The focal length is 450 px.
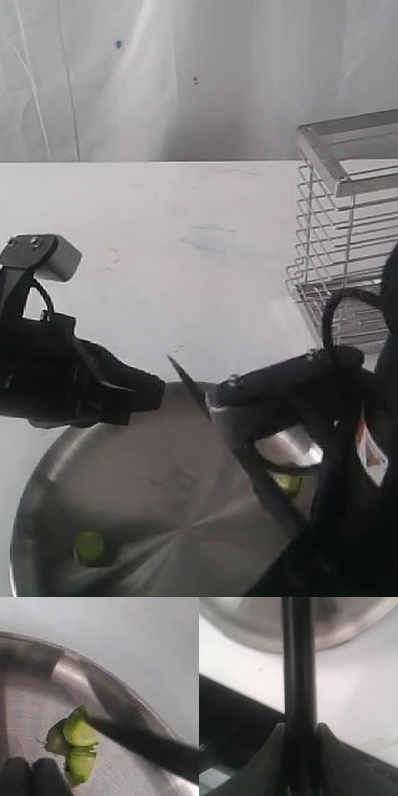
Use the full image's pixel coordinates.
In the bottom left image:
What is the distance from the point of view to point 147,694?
12.40 inches

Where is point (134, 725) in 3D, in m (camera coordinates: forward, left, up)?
(0.280, -0.021, -0.017)

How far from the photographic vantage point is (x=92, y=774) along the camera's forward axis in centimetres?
25.0

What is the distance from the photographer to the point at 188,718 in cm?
33.1

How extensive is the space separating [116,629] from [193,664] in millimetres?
74

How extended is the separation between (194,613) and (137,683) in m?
0.117

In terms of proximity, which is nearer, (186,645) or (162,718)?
(162,718)

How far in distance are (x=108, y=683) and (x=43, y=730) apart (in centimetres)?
5.4

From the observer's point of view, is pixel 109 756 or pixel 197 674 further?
pixel 197 674

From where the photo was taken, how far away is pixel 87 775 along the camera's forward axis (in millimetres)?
247

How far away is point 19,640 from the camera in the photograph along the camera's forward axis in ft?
0.807

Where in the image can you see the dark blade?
[191, 763]

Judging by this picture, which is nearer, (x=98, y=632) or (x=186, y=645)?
(x=98, y=632)

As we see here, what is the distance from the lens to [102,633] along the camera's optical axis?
31.4 cm

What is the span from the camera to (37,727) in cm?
24.0

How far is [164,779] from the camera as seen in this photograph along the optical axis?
279 millimetres

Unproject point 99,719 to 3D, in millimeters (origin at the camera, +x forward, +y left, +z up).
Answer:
(269, 0, -14)
